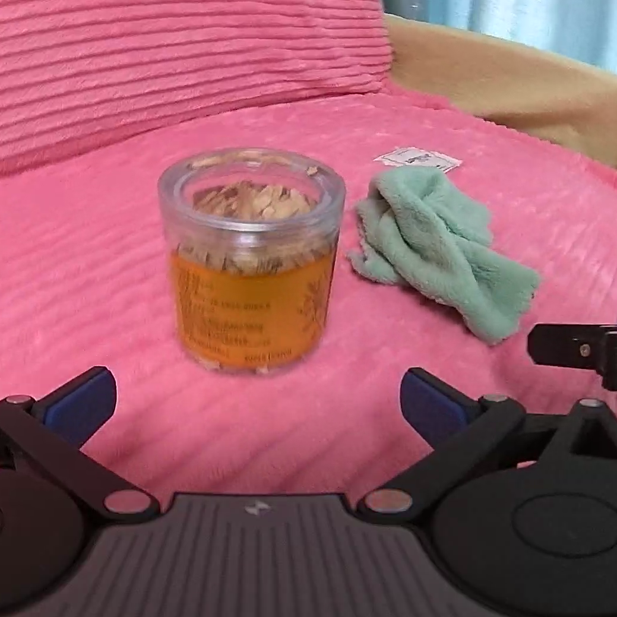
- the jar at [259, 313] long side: 112 mm.
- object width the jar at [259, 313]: 74 mm.
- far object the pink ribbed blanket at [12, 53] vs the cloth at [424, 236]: The pink ribbed blanket.
